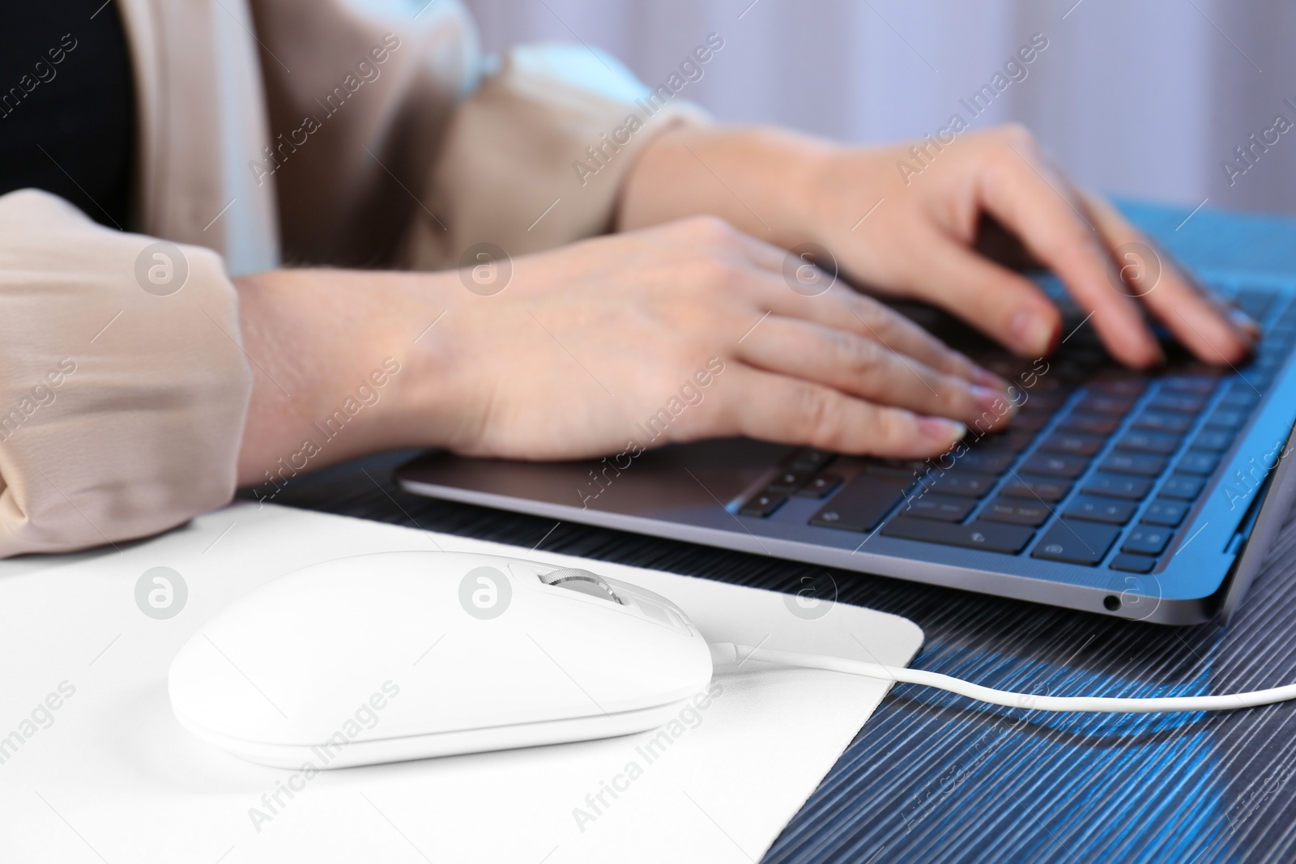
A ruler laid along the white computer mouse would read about 100 millimeters.
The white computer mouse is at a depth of 283 millimeters.
